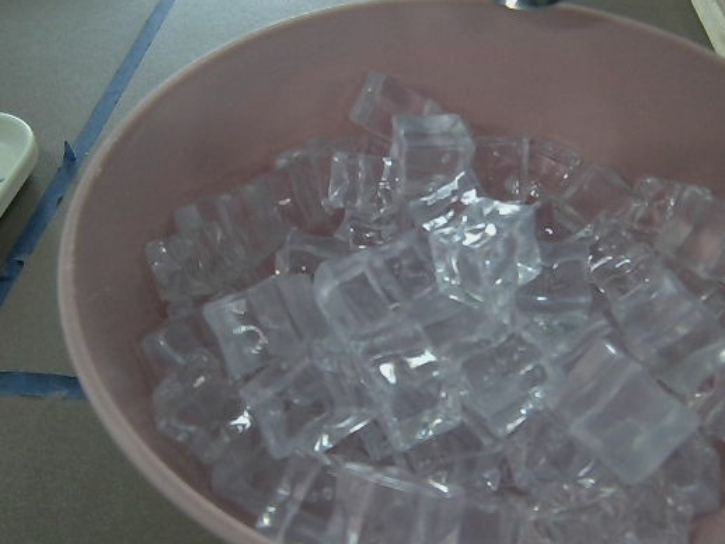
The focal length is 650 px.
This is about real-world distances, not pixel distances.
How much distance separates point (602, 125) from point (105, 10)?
347 mm

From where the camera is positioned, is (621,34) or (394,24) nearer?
(621,34)

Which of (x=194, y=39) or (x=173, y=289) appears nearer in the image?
(x=173, y=289)

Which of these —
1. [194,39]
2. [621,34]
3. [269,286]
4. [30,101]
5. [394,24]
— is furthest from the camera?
[194,39]

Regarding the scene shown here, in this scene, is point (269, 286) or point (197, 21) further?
point (197, 21)

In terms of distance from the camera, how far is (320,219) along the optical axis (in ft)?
0.728

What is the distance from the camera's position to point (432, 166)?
0.734 ft

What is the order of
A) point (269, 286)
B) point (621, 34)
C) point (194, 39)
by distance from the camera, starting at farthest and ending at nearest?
point (194, 39), point (621, 34), point (269, 286)

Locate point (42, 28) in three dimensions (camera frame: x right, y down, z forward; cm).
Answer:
(-20.0, -15.2, 41.8)

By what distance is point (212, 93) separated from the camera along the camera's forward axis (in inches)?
8.54

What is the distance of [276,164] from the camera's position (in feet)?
0.760

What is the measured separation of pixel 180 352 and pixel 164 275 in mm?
32

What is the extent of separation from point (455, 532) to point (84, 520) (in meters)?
0.132

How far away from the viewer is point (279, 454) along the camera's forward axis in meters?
0.158

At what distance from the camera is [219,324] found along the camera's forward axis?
177 millimetres

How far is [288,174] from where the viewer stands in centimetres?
22.5

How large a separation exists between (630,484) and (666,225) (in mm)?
89

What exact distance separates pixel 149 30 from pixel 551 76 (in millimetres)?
289

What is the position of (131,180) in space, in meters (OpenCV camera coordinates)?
(-0.067, -0.027, 0.193)

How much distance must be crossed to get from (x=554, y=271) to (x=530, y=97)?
67mm

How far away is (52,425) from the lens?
0.233 metres

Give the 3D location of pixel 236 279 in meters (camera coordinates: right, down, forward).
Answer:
(-0.040, 0.002, 0.207)

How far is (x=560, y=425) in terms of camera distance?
0.164 metres
